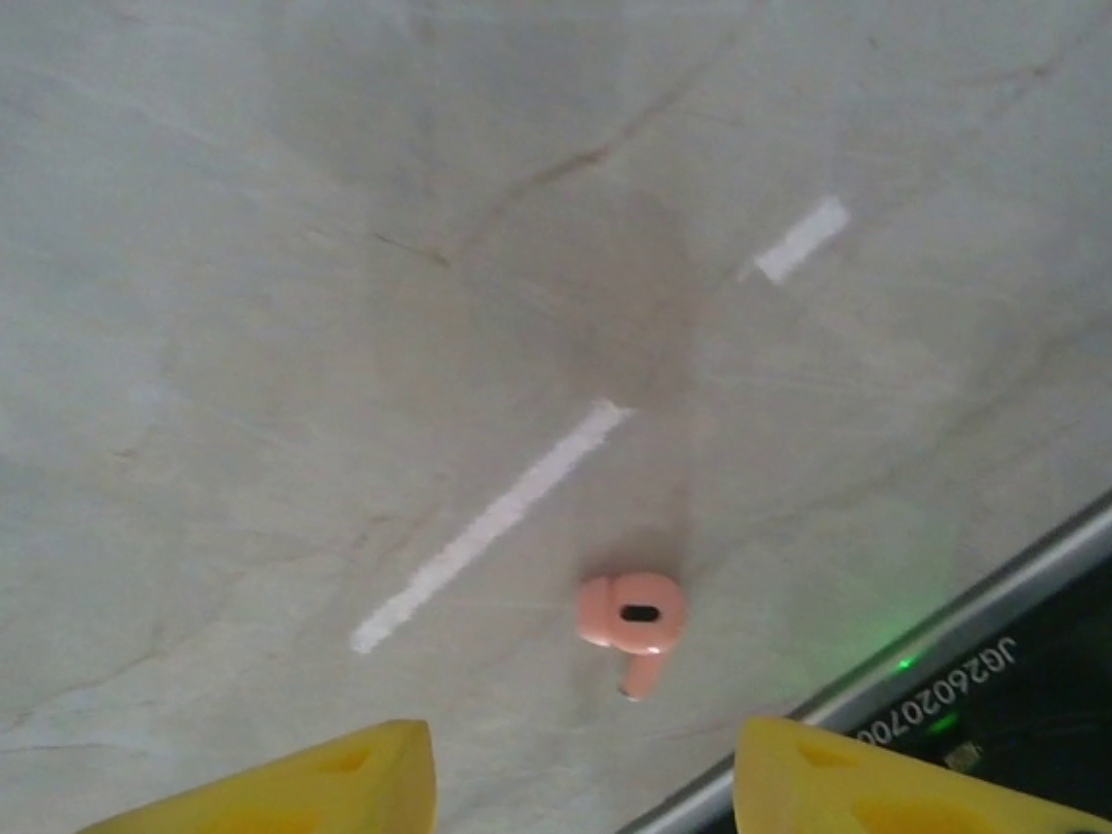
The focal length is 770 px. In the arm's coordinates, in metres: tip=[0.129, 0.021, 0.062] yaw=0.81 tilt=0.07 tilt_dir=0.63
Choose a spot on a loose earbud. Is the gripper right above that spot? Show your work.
Loose earbud: at (632, 619)
Spot straight below the gripper: (560, 523)
Offset right in the image ≈ 0.012 m
Offset up in the image ≈ -0.016 m
Image right, in the arm's axes = (cos(yaw), sin(yaw)) = (cos(0.81), sin(0.81)) = (0.689, 0.724)
Image up, in the arm's axes = (-sin(yaw), cos(yaw)) = (-0.724, 0.689)
Move = offset right × image right + offset up × image up = 0.012 × (0.689, 0.724) + (-0.016) × (-0.724, 0.689) = (0.020, -0.002) m
Target = tip + move = (0.129, 0.021) + (0.020, -0.002) = (0.149, 0.019) m
Distance to move = √(0.020² + (-0.002)²) = 0.02010 m
Lined up (within 0.02 m)? 0.02010 ≥ 0.02, so no
